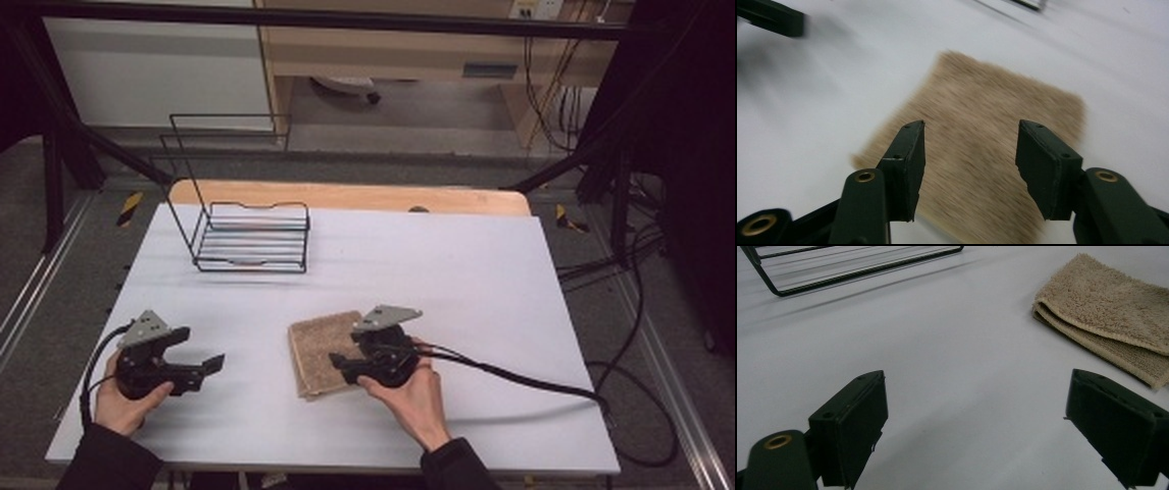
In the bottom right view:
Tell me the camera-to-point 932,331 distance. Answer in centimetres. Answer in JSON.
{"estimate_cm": 18.2}

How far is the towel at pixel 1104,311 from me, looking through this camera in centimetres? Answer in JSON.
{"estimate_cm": 20.3}

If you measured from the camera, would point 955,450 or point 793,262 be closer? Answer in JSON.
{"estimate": "point 955,450"}

